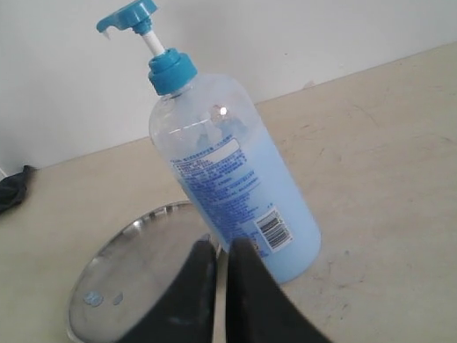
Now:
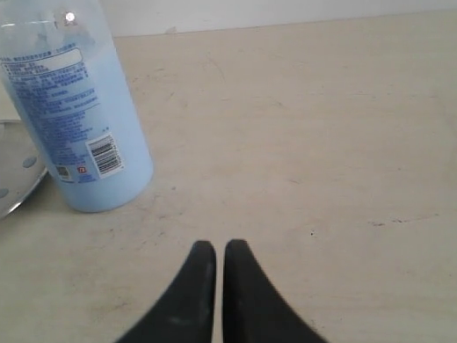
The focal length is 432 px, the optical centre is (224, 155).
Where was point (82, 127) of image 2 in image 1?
[248, 208]
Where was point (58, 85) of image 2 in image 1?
[222, 174]
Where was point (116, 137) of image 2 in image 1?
[280, 211]
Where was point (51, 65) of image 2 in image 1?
[214, 158]
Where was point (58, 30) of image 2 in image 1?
[215, 125]
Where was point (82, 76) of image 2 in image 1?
[241, 162]
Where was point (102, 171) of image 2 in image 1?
[273, 245]
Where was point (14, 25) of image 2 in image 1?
[179, 130]
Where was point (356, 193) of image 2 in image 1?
out of view
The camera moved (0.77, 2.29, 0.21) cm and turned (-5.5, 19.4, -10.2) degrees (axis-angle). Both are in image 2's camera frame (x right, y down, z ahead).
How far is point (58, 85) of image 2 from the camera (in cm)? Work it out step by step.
Match in image 1: (222, 174)
Lens distortion: small
Without the rotation = (222, 174) rotated by (5.5, -19.4, 10.2) degrees = (70, 118)
Parallax in y = 118 - 85 = 33 px
Pixels from centre = 118 - 155 = -37 px
Depth = (focal length * move down - pixels from centre * move ahead) / parallax = (432 * 2.29 - (-37) * 0.21) / 33 = (989.28 - (-7.77)) / 33 = 997.05 / 33 = 30.2 cm
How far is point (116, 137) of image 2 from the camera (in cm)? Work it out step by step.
Match in image 1: (280, 211)
Lens distortion: small
Without the rotation = (280, 211) rotated by (5.5, -19.4, 10.2) degrees = (126, 166)
Parallax in y = 166 - 137 = 29 px
Pixels from centre = 166 - 155 = 11 px
Depth = (focal length * move down - pixels from centre * move ahead) / parallax = (432 * 2.29 - 11 * 0.21) / 29 = (989.28 - 2.31) / 29 = 986.97 / 29 = 34.0 cm
